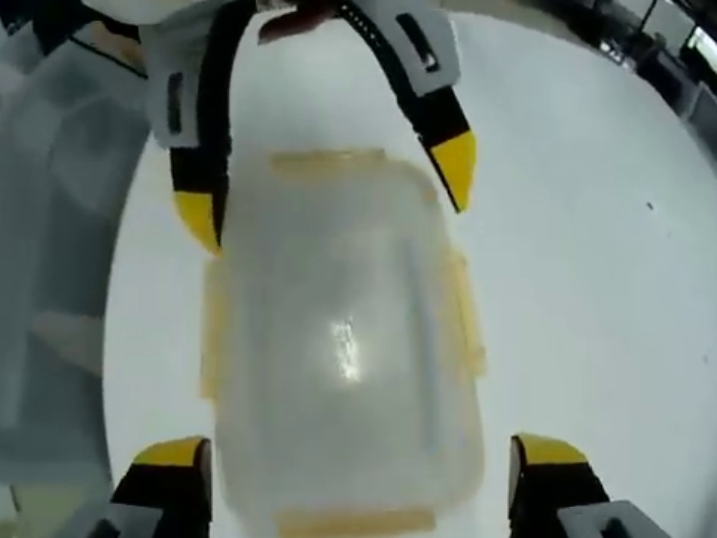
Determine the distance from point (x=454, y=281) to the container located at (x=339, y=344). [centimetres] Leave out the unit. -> 9
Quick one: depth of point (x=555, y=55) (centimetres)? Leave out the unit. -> 41
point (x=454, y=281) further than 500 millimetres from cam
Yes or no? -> No
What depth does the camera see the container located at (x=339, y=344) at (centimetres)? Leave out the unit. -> 19
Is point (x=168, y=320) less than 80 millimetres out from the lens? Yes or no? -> No
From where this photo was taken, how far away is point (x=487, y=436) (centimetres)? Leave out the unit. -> 17
